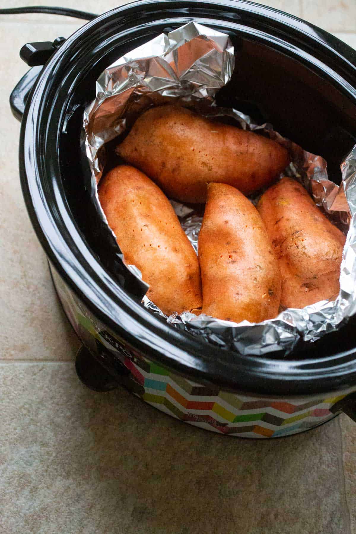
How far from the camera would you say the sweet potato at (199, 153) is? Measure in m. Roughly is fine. Somewhere near 0.62 meters.
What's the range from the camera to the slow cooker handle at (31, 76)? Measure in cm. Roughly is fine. Estimated at 58 centimeters.
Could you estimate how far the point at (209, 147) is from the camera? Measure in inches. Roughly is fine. Its depth is about 25 inches.
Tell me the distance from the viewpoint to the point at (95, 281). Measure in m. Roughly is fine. The depth is 0.49 meters.
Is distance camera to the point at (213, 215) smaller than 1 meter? Yes.
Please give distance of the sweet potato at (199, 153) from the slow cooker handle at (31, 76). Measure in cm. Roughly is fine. Somewhere around 16 centimeters.
